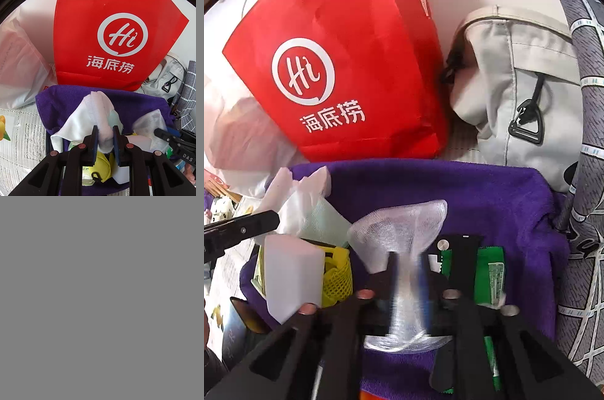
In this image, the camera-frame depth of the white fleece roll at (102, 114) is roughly 127mm.
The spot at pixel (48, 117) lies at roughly 143mm from the camera.
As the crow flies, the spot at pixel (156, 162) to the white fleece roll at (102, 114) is 92mm.
